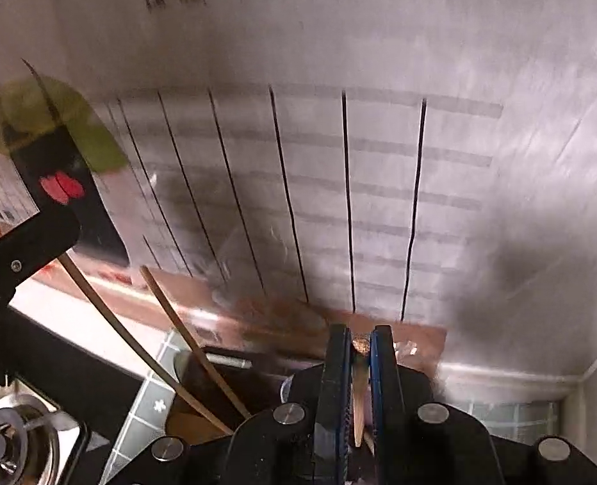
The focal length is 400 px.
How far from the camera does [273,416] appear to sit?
3.13 inches

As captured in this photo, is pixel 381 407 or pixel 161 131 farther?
pixel 161 131

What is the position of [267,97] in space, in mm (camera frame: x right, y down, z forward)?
(-19, -80, 209)

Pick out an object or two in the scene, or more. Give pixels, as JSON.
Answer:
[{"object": "utensil holder", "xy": [200, 395]}, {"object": "wooden utensil handle", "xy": [360, 395]}, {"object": "gas stove burner", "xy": [8, 453]}]

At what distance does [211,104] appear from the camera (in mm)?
225

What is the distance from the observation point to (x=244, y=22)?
7.09 inches

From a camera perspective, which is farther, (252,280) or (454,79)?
(252,280)

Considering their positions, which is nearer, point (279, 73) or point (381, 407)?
point (381, 407)

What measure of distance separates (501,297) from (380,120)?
158 mm

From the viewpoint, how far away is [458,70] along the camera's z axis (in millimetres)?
160

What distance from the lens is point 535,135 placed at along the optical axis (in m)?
0.17

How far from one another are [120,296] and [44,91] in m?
0.28

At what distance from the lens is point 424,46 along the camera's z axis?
15.8 cm

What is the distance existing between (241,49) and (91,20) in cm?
11.8

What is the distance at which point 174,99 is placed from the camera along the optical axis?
0.23 metres

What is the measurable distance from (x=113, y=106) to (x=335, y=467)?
275mm

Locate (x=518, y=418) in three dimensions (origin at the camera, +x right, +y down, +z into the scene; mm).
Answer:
(212, 180, 319)

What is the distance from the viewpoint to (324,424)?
0.251ft
